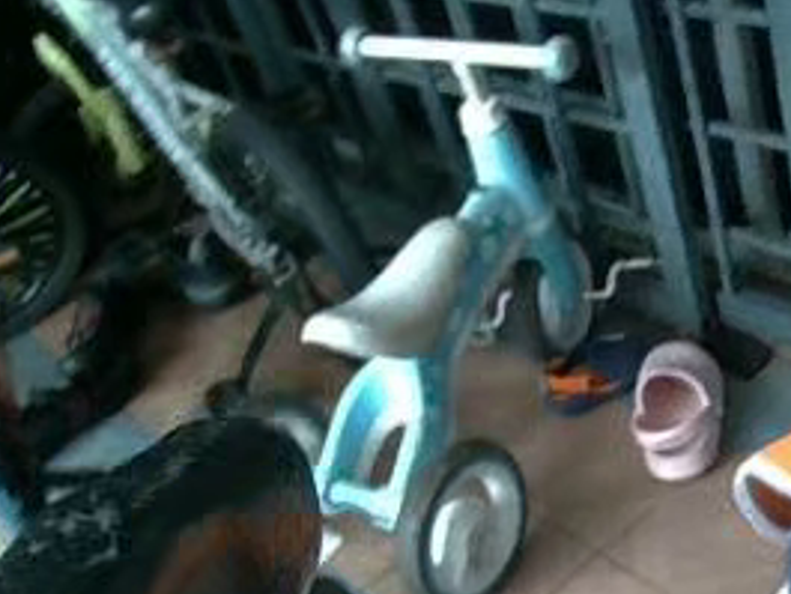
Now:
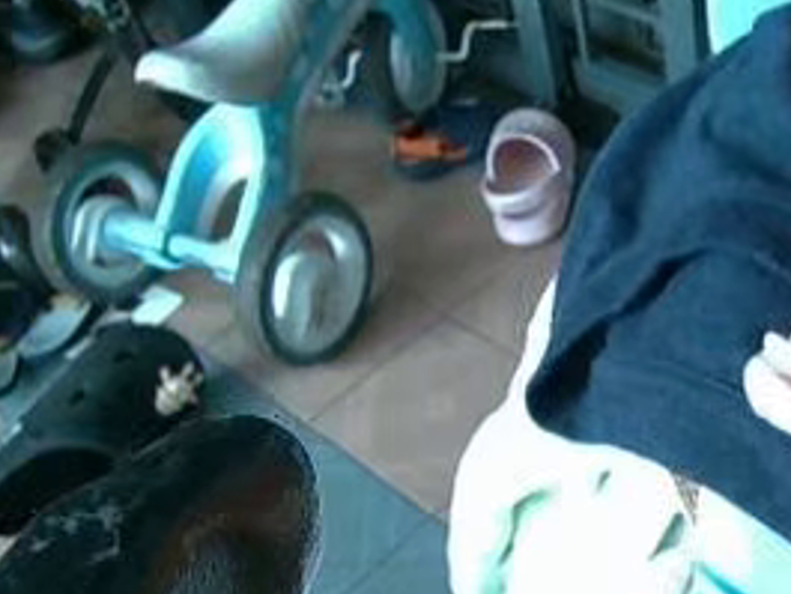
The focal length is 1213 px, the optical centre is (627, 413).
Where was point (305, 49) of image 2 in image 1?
[460, 300]
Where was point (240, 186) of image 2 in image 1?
[398, 433]
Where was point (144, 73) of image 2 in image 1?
[311, 334]
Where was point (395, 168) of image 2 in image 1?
[546, 404]
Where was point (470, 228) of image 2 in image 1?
[621, 463]
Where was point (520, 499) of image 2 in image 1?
out of view
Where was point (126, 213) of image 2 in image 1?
hidden
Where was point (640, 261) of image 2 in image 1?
out of view
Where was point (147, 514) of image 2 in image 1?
on the gripper
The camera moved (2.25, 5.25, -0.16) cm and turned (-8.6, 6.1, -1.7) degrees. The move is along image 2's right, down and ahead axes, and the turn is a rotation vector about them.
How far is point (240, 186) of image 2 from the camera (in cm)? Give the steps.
Match in image 1: (398, 433)
Lens distortion: small
Corrected for the turn = (398, 433) rotated by (8.6, -6.1, 1.7) degrees = (260, 239)
Parallax in y = 239 − 186 = 53 px
Pixels from centre = 239 − 413 = -174 px
Depth = (focal length × move down − pixels from centre × move ahead) ÷ parallax = (1213 × 5.25 − (-174) × (-0.16)) ÷ 53 = (6368.25 − 27.84) ÷ 53 = 6340.41 ÷ 53 = 119.6 cm
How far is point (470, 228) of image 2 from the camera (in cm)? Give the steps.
Match in image 1: (621, 463)
Lens distortion: small
Corrected for the turn = (621, 463) rotated by (8.6, -6.1, 1.7) degrees = (492, 278)
Parallax in y = 278 − 228 = 50 px
Pixels from centre = 278 − 413 = -135 px
Depth = (focal length × move down − pixels from centre × move ahead) ÷ parallax = (1213 × 5.25 − (-135) × (-0.16)) ÷ 50 = (6368.25 − 21.6) ÷ 50 = 6346.65 ÷ 50 = 126.9 cm
